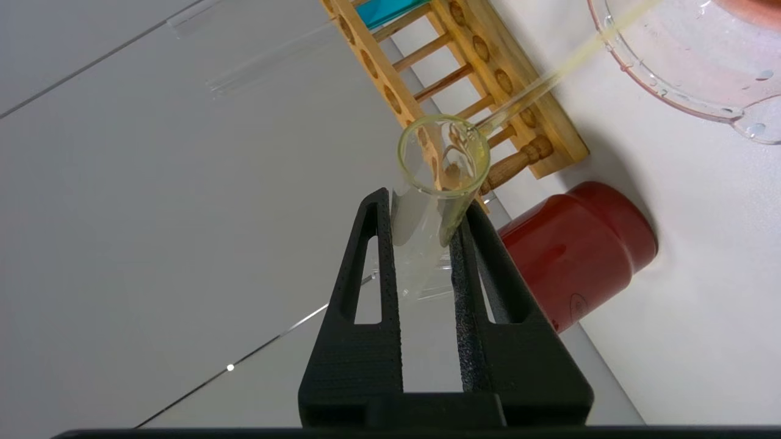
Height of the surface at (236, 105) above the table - 204 mm
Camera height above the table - 150 mm
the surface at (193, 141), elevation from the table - 270 mm
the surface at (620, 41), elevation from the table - 39 mm
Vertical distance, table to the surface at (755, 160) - 0 mm
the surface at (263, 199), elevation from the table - 237 mm
